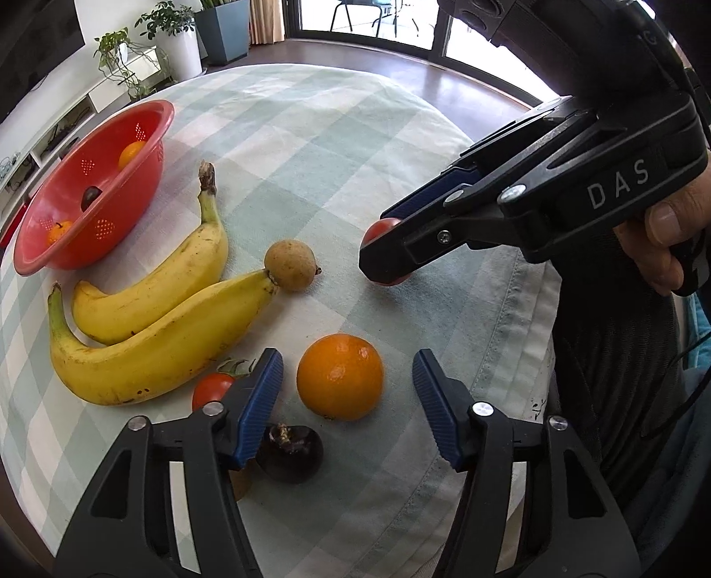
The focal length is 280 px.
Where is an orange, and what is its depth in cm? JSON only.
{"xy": [339, 374], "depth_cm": 10.1}
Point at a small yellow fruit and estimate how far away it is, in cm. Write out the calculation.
Position in the image: (289, 262)
Edges: (276, 242), (308, 287)
Apparent span = sqrt((308 - 276)^2 + (287 - 242)^2) = 55 px
Physical span ≈ 2.8 cm
Distance from the camera = focal length * physical span / apparent span = 280 * 2.8 / 55 = 14.3 cm
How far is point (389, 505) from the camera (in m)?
0.095
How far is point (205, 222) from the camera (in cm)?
15.0
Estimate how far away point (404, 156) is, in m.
0.200
